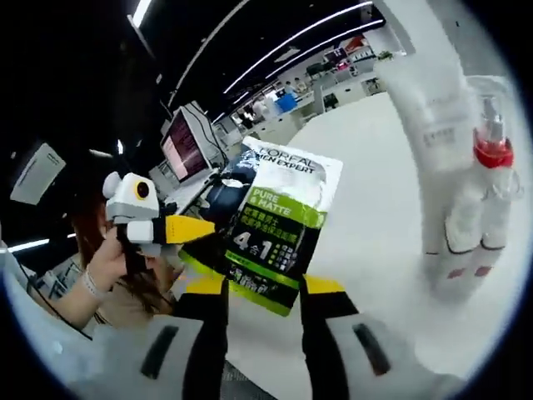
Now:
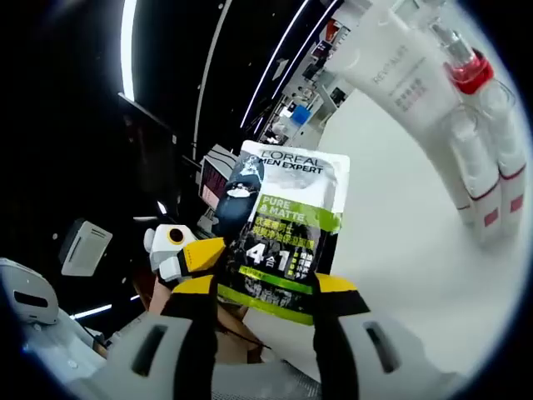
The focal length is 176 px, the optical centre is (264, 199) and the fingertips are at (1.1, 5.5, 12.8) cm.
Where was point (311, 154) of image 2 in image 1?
[306, 155]
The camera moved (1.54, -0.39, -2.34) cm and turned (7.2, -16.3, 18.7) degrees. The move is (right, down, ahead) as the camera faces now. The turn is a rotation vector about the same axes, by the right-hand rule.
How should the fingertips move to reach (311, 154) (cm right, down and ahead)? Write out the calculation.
In image 1: (306, 155)
Lens distortion: small
Corrected for the turn = (306, 155) rotated by (-7.2, 16.3, -18.7) degrees = (346, 154)
Parallax in x = 346 - 311 = 35 px
Pixels from centre = 346 - 264 = 82 px
Depth = (focal length × move right - pixels from centre × move ahead) / parallax = (176 × 1.54 - 82 × (-2.34)) / 35 = (271.04 - (-191.88)) / 35 = 462.92 / 35 = 13.2 cm
Right of the camera ≈ 3.7 cm
Down from the camera ≈ -3.5 cm
From the fingertips = (right, down, depth) - fingertips = (3.7, -3.5, 13.2) - (1.1, 5.5, 12.8) = (2.6, -9.0, 0.4) cm
Is that point where the fingertips would close? no
